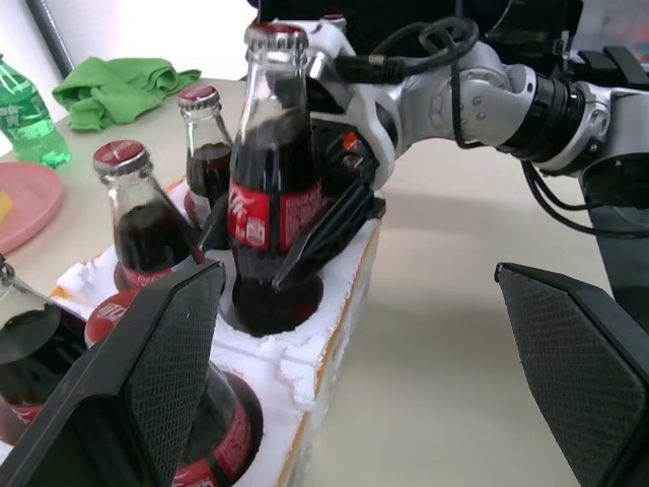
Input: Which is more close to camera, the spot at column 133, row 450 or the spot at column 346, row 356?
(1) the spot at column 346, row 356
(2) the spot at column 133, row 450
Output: 2
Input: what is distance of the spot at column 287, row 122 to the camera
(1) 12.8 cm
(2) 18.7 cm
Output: 2
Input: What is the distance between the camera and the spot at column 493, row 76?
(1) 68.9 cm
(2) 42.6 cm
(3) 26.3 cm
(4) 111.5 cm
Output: 3
